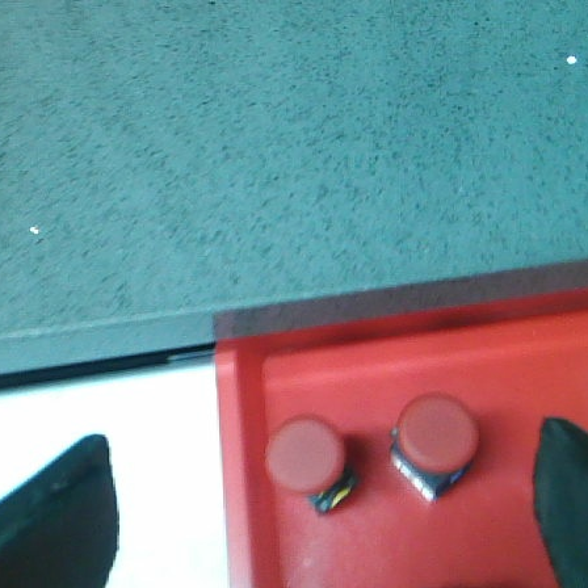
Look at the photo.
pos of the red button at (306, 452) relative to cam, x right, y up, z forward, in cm (-0.6, -7.1, 30.1)
